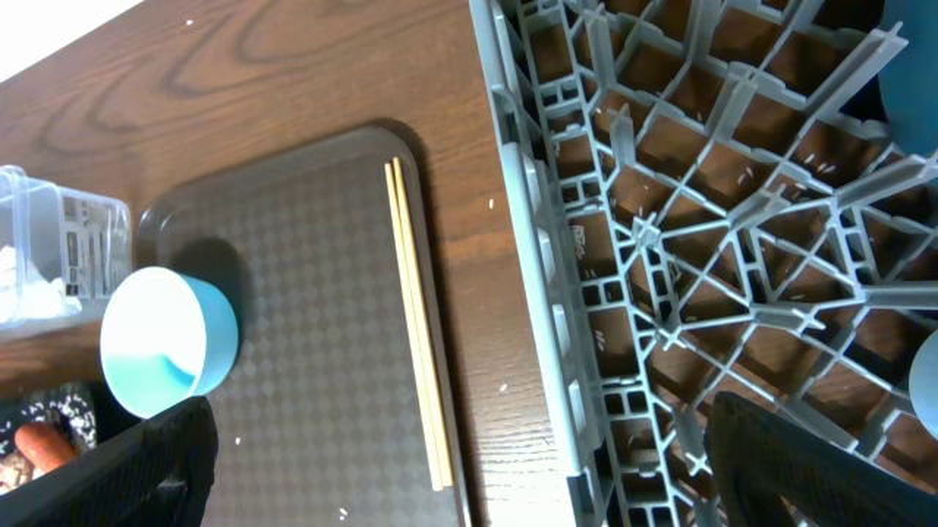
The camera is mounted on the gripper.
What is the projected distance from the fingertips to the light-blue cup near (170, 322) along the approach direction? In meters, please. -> about 0.290 meters
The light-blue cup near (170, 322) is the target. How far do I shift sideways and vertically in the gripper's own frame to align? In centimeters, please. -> 26.6 centimeters to the left and 15.5 centimeters down
